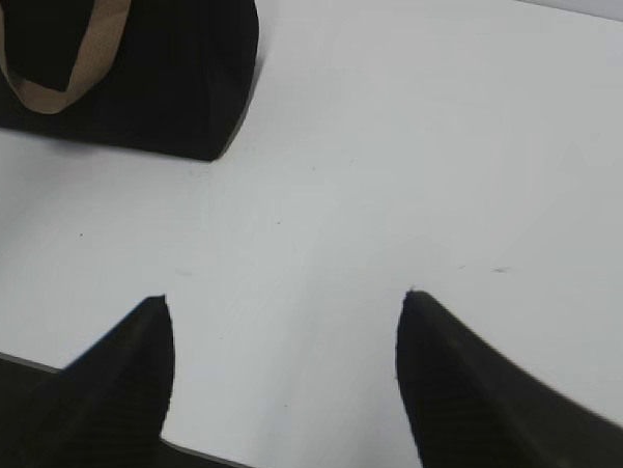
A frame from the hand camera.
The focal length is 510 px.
Question: In the image from the wrist camera, what shift lines the gripper up on the bag at (x=147, y=75), in cm? Digits only. Positive means right and down.
Answer: -10.0, -2.0

Question: What's the approach distance from the fingertips to the bag at (x=147, y=75), in cm? Digits only.
Answer: 30.0

